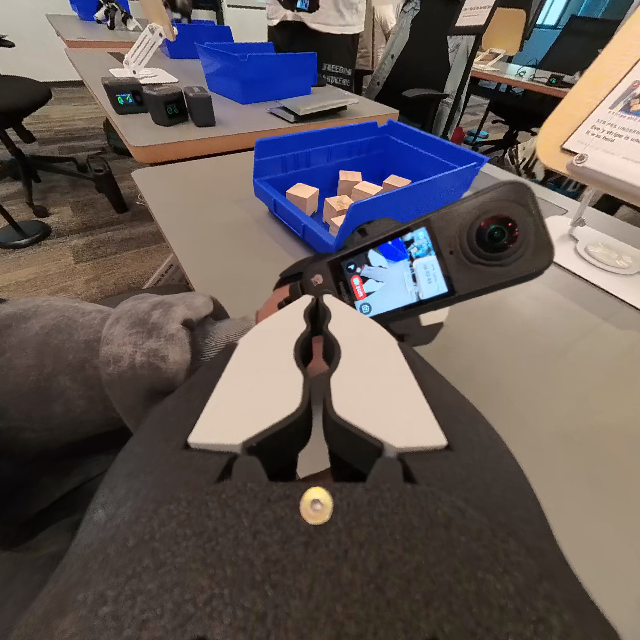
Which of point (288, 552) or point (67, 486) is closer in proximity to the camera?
point (288, 552)

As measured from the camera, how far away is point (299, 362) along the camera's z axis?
0.089 metres

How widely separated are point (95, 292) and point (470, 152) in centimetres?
154.5

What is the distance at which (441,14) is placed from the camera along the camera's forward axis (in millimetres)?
1249

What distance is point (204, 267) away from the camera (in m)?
0.359

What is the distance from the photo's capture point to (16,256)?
1387 millimetres

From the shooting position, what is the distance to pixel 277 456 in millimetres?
70

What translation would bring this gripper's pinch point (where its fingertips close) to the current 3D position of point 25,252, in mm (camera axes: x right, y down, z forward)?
(-1545, -343, 1264)

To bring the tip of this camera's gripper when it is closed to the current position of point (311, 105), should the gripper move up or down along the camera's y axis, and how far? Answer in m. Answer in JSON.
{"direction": "up", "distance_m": 0.535}

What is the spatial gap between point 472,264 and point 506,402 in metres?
0.214

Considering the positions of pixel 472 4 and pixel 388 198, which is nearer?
pixel 388 198

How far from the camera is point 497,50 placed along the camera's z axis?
200.9 centimetres

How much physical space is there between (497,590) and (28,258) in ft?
6.768

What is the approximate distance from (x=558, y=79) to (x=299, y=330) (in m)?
2.644

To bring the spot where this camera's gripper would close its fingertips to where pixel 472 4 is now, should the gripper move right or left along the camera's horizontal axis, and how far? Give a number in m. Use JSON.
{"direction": "right", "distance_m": 0.515}

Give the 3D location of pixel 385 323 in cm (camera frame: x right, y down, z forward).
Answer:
(3.4, 0.2, 13.9)

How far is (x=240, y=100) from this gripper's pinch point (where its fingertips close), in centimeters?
89.6

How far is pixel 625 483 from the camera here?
224mm

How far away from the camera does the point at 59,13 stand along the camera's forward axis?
9.554 ft

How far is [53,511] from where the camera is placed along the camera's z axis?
0.235 metres

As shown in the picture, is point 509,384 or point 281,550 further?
point 509,384

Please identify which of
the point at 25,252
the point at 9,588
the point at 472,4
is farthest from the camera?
the point at 25,252

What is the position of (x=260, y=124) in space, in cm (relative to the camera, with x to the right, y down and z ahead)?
(-14.6, -48.4, 66.4)

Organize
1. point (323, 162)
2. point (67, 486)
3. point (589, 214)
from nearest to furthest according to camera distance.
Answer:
1. point (67, 486)
2. point (323, 162)
3. point (589, 214)

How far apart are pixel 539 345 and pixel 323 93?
0.816 meters

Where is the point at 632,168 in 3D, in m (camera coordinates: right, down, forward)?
(0.365, -0.177, 0.314)

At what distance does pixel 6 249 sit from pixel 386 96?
2241 mm
